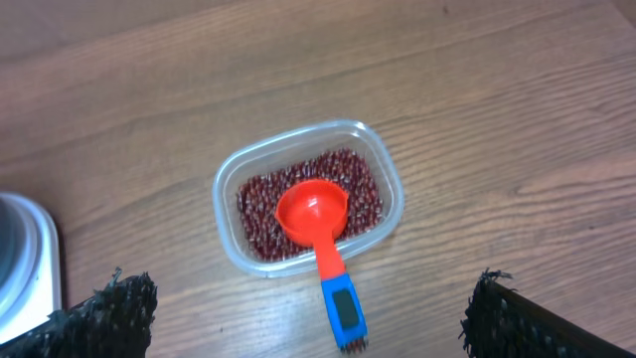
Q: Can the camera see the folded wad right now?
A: No.
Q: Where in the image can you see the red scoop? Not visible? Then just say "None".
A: column 313, row 215
